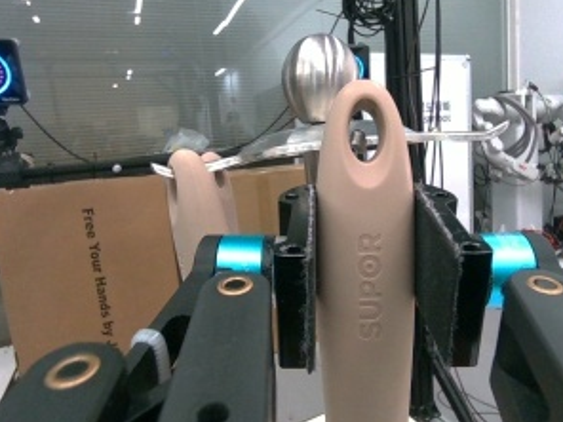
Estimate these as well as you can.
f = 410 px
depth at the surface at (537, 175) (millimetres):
2429
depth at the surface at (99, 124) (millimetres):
2557
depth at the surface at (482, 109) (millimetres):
2474
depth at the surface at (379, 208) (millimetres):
90
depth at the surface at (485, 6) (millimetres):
3080
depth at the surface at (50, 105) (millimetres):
2461
